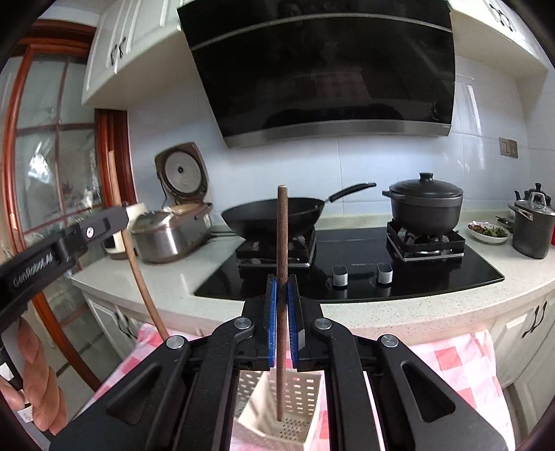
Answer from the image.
Prompt: Okay, the surface at (312, 138) versus the surface at (327, 102): which one's closer to the camera?
Response: surface at (327, 102)

Prompt: Depth estimate for the surface at (111, 297), please. Use millimetres. Leave out the unit.
Response: 511

Prompt: The surface at (316, 105) — depth (millimetres)? Leave out the unit.
Response: 631

